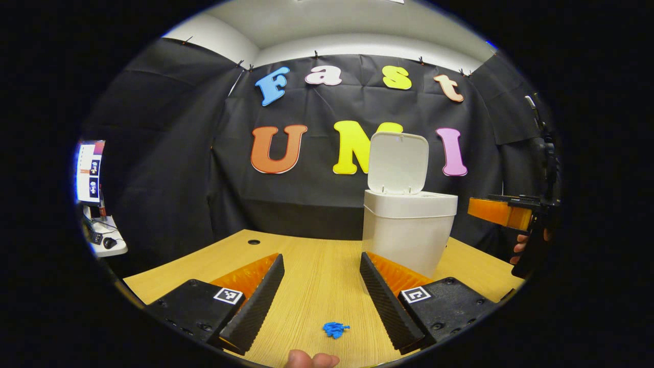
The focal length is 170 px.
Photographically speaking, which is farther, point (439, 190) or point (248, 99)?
point (248, 99)

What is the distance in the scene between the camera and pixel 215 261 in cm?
37.2

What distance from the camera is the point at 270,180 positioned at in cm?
72.3

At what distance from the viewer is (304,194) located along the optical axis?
706 mm

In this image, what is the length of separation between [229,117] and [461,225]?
4.817 feet

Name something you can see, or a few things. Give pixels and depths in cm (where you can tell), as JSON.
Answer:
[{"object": "paper", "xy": [335, 329]}, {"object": "bin", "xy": [407, 230], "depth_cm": 25.9}]

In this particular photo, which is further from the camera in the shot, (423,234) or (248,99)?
(248,99)

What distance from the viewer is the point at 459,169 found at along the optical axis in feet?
2.00

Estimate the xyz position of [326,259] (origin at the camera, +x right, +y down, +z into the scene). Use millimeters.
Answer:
(4, 272, 494)

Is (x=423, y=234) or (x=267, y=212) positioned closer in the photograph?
(x=423, y=234)

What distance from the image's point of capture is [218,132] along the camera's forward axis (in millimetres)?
761

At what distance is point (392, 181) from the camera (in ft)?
1.41

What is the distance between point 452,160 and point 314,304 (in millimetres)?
863

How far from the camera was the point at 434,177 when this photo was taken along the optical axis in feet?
2.12

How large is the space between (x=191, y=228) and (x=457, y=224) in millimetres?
1365

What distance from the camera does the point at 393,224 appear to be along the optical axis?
265mm

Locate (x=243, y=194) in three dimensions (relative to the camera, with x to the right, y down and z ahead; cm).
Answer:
(-39.5, 4.0, 72.9)

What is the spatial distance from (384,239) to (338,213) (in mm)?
416
